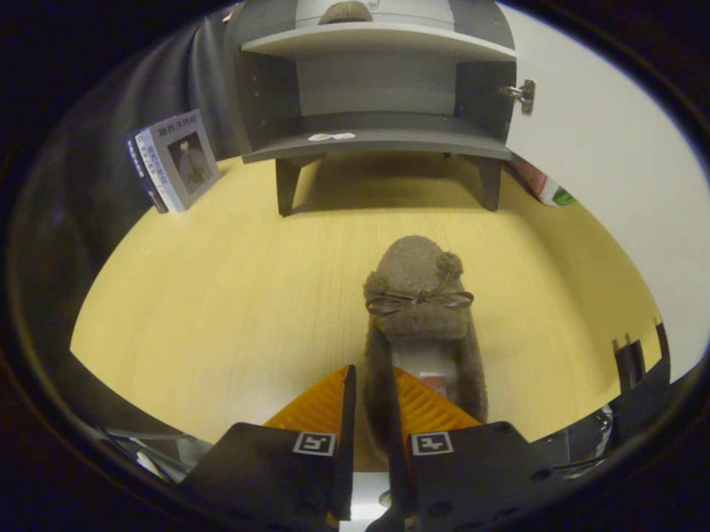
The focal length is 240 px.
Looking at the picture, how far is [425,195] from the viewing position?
0.390 m

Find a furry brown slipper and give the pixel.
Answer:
(419, 295)

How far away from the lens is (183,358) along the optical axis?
20.5 cm

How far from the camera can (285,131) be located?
33.6 cm

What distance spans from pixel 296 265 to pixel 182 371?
8.12 inches

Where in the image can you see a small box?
[175, 159]

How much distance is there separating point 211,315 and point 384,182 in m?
0.378

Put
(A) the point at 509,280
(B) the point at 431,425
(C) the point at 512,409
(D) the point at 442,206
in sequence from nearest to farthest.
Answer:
(B) the point at 431,425 → (C) the point at 512,409 → (A) the point at 509,280 → (D) the point at 442,206

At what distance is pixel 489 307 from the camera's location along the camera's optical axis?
0.756ft

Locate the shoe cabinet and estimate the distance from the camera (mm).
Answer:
(376, 137), 261 mm

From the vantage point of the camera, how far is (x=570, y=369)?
0.522 feet

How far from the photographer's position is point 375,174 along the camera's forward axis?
45.1cm

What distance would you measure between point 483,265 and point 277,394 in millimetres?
282

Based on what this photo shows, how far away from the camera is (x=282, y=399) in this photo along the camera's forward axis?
17.9 centimetres

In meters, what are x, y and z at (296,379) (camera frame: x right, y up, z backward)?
(-0.055, -0.116, -0.193)

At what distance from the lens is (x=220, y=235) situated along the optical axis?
35.2 centimetres

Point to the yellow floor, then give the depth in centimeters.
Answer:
(206, 295), 26.7 centimeters

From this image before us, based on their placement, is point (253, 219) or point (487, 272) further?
point (253, 219)

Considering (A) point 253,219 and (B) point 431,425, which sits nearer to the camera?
(B) point 431,425

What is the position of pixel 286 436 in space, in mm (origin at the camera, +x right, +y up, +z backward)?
(-27, -70, -64)

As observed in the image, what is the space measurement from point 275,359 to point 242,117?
0.329 m
